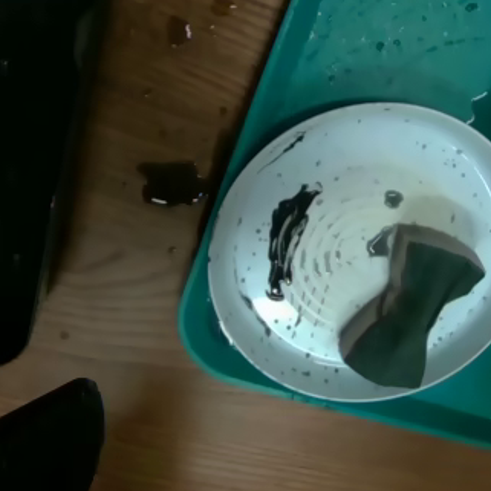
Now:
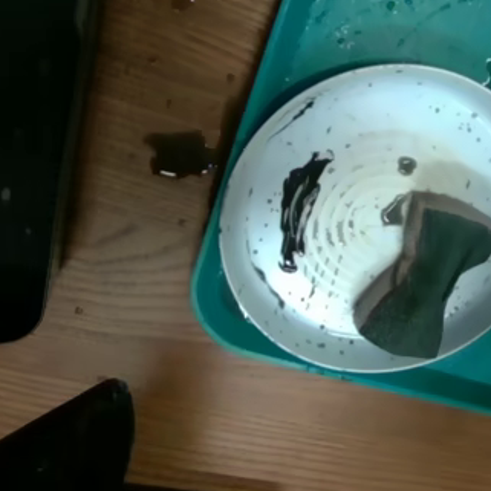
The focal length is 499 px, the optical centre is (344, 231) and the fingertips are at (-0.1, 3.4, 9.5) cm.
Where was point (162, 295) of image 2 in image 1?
[149, 322]
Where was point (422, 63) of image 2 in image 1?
[409, 102]
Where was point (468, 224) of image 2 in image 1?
[452, 256]
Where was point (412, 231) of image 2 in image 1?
[397, 263]
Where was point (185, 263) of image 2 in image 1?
[173, 290]
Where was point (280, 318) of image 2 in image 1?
[266, 346]
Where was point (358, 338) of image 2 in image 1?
[343, 367]
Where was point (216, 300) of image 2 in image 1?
[202, 327]
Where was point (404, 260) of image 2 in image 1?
[389, 290]
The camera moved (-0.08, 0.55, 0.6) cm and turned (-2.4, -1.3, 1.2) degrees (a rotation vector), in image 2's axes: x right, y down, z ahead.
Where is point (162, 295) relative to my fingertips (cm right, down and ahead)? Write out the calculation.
Same point in image 1: (149, 322)
Lens distortion: small
With the camera's turn undone = (149, 322) rotated by (2.4, 1.3, -1.2) degrees = (165, 304)
Disparity in y = 304 - 295 = 9 px, too small to triangulate
Depth ≈ 30.1 cm
Right of the camera = (x - centre x) * depth / focal length = (162 - 344) * 30.1 / 499 = -11.0 cm
Down from the camera = (y - centre y) * depth / focal length = (295 - 231) * 30.1 / 499 = 3.9 cm
From the fingertips = (right, down, depth) - fingertips = (-11.0, 3.9, 30.1) - (-0.1, 3.4, 9.5) = (-10.9, 0.5, 20.6) cm
If I closed now, would that point be between the fingertips? no
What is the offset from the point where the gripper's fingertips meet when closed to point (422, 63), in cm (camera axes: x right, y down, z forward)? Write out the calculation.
Same point in image 1: (409, 102)
Lens distortion: small, but there's too little parallax to triangulate reliably
Depth ≈ 26.0 cm
Right of the camera = (x - centre x) * depth / focal length = (422 - 344) * 26.0 / 499 = 4.1 cm
Down from the camera = (y - centre y) * depth / focal length = (63 - 231) * 26.0 / 499 = -8.8 cm
From the fingertips = (right, down, depth) - fingertips = (4.1, -8.8, 26.0) - (-0.1, 3.4, 9.5) = (4.2, -12.2, 16.5) cm
If I closed now, would that point be between the fingertips? no
